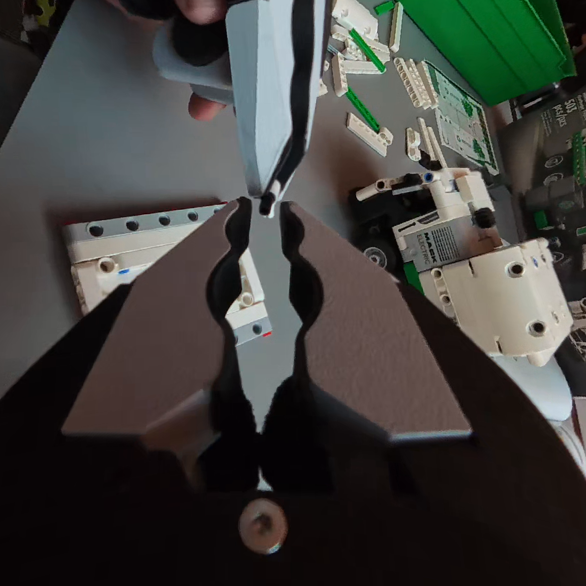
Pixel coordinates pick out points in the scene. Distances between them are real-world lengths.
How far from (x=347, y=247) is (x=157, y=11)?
0.122m

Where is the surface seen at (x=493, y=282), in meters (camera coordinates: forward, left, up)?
(0.229, -0.109, 0.008)

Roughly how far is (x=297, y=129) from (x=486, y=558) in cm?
14.7

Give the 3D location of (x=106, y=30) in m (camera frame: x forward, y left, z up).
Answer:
(0.190, 0.097, 0.138)

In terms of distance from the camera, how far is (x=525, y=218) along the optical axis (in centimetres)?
51.6

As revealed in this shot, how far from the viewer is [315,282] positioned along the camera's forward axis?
0.097m

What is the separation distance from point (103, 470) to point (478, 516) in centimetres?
5.3

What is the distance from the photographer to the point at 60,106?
168 millimetres

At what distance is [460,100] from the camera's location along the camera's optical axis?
50.0cm

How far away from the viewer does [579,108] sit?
489 mm

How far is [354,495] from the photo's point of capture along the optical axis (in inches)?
2.24

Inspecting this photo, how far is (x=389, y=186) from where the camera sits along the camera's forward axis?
0.841 ft

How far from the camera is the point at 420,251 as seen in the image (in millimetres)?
253

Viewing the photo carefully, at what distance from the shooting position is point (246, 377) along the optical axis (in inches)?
8.26

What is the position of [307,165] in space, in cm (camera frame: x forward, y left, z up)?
(27.5, -1.0, 9.1)
